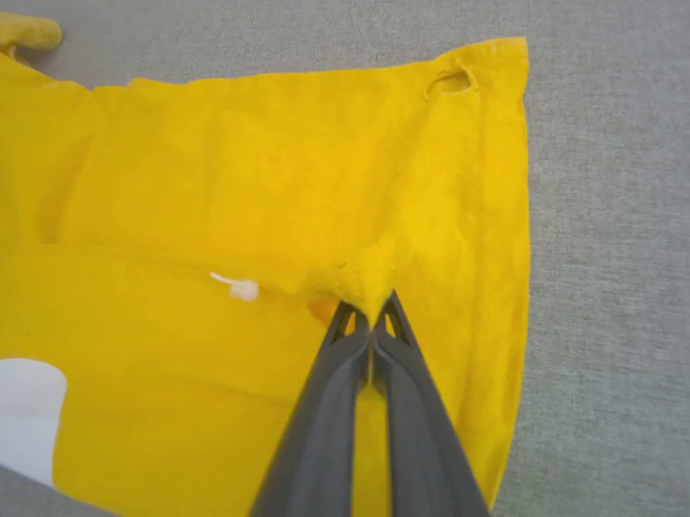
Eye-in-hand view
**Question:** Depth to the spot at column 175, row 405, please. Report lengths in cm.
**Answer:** Close to 13cm.

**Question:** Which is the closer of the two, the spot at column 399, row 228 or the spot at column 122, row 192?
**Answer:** The spot at column 399, row 228 is closer.

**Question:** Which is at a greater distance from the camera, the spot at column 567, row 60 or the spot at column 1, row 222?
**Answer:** The spot at column 1, row 222 is deeper.

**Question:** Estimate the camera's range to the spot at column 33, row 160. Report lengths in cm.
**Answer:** I'd estimate 18cm.

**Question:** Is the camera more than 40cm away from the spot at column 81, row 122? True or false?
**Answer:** false

